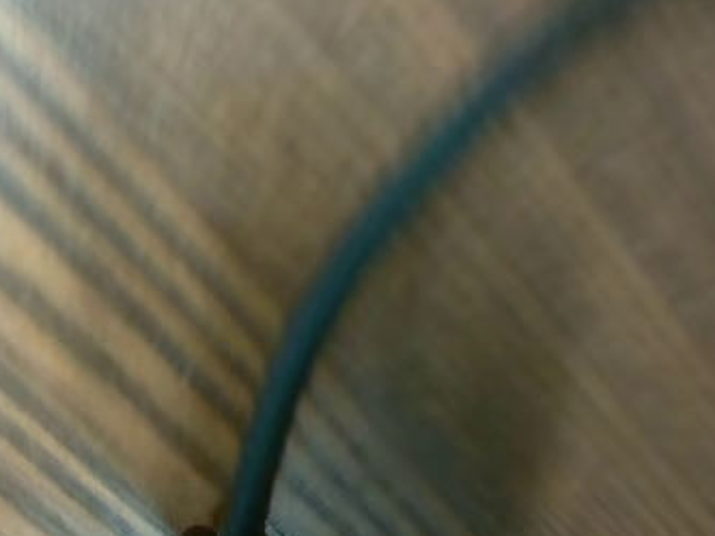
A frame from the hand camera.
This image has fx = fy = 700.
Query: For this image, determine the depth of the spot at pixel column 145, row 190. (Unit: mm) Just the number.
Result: 79
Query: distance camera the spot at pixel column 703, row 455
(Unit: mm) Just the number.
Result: 114
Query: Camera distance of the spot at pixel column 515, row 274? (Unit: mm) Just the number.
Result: 96
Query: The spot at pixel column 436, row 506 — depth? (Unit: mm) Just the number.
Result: 105
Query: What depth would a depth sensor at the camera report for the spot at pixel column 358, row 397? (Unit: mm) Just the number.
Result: 95
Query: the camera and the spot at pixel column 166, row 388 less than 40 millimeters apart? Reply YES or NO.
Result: NO
